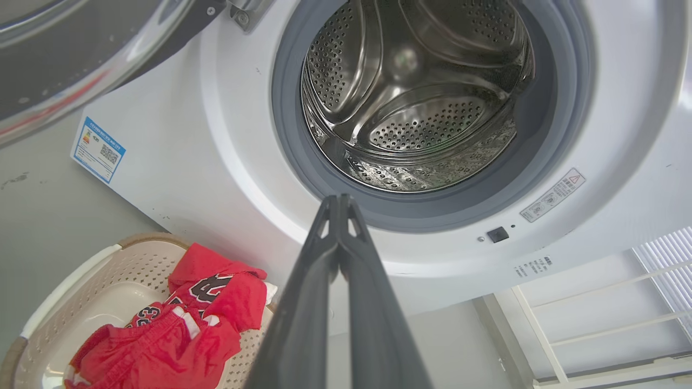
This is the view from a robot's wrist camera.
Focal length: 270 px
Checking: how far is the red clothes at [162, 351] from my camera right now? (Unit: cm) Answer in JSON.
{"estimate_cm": 31.0}
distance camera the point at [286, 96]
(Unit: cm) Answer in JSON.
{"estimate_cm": 31.9}
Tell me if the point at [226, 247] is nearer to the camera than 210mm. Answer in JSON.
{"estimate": false}
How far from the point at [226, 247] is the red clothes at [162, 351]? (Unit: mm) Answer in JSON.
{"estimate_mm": 190}
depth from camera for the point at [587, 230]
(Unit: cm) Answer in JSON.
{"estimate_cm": 32.2}
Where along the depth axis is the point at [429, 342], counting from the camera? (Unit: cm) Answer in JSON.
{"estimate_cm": 100.9}
